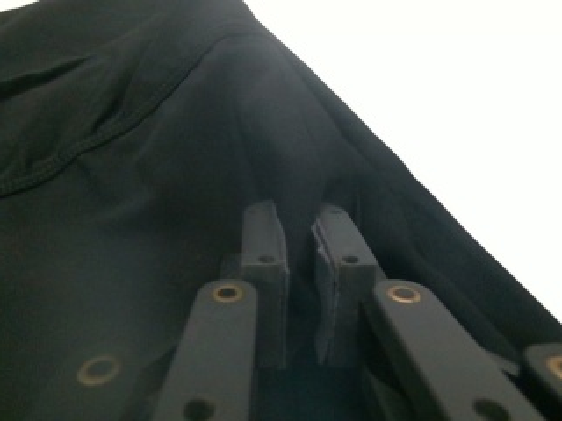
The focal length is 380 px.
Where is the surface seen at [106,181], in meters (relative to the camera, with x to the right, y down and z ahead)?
(-0.071, -0.012, 0.150)

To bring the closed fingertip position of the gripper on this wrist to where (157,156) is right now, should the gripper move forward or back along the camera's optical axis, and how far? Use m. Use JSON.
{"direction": "forward", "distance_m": 0.031}

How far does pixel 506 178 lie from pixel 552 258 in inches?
1.25

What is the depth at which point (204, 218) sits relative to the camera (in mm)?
128

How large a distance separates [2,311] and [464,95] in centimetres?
19.3

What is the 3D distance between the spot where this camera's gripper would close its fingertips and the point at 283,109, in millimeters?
41

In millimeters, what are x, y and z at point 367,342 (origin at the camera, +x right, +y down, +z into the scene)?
(16, 25, 72)

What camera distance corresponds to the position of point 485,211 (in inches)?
5.39

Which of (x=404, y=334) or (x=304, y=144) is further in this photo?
(x=304, y=144)

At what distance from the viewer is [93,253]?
0.132m

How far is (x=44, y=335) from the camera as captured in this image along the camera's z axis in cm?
11.8

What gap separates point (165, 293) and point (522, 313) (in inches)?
3.83

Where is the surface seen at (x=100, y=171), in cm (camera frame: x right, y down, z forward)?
(-7.4, -1.6, 15.3)

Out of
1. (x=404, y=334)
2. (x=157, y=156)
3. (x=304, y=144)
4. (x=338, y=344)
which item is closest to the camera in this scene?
(x=404, y=334)

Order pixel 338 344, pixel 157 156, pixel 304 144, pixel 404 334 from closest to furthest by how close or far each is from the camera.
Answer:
pixel 404 334 < pixel 338 344 < pixel 304 144 < pixel 157 156

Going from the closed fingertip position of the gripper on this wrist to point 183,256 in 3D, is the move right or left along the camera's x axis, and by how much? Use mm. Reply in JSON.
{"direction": "left", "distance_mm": 35}

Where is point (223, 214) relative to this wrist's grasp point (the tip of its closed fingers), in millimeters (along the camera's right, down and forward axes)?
(-21, -5, 13)

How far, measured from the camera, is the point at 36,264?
0.437ft

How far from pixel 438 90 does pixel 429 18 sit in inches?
1.84

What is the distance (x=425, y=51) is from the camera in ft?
0.573

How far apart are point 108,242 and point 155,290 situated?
1.10 inches

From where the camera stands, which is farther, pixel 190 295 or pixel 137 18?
pixel 137 18

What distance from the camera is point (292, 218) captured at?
0.328 feet

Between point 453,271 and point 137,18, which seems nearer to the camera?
point 453,271

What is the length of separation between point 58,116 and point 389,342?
6.59 inches

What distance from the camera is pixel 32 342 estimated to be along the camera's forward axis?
11.7 centimetres

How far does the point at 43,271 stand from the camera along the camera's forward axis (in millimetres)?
131
